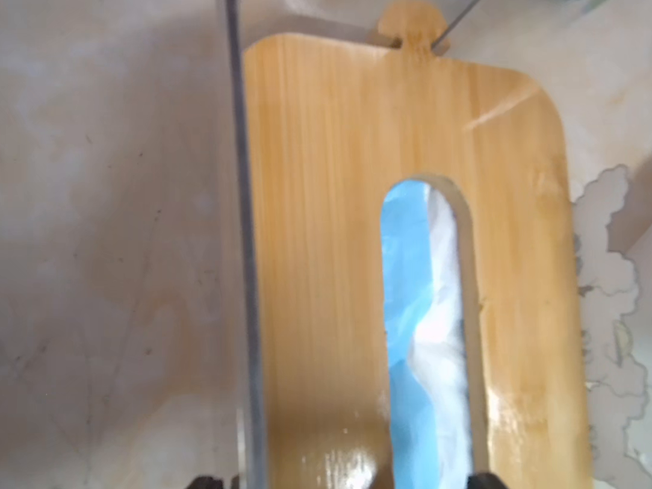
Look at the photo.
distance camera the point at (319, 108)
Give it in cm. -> 11.0 cm
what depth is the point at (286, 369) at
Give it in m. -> 0.090 m
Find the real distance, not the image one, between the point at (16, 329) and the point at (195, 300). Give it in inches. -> 2.2 in
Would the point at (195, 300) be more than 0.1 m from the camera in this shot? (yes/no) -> yes
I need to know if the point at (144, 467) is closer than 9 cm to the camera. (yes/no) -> no
